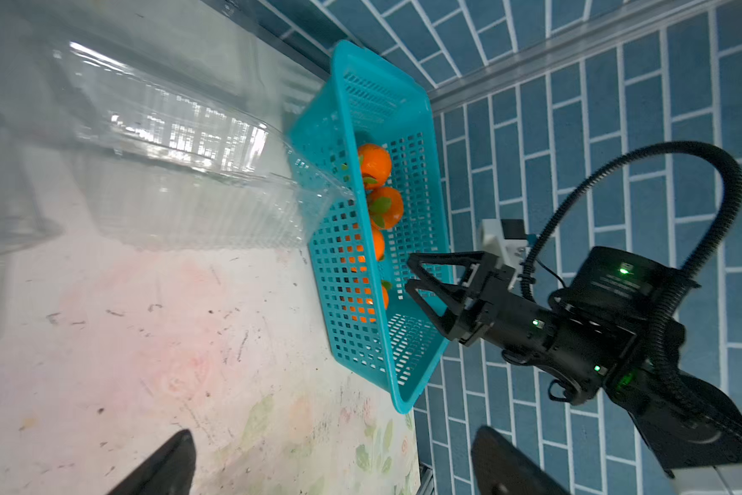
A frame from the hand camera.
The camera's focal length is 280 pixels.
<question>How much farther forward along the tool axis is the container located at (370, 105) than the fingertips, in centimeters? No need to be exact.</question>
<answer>Close to 37 cm.</answer>
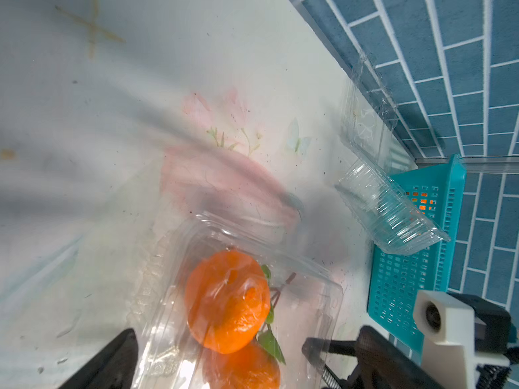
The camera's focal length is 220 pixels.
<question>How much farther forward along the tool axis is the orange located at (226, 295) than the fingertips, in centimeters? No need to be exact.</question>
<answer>Close to 4 cm.</answer>
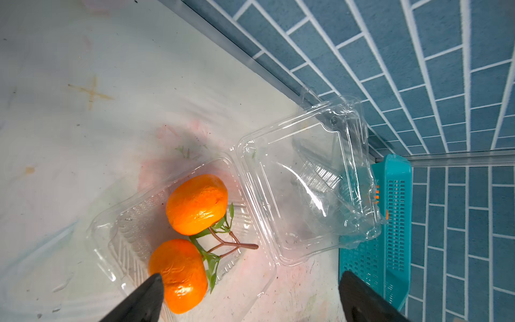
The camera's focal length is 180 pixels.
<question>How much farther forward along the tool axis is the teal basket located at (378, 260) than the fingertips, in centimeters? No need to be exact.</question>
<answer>Close to 19 cm.</answer>
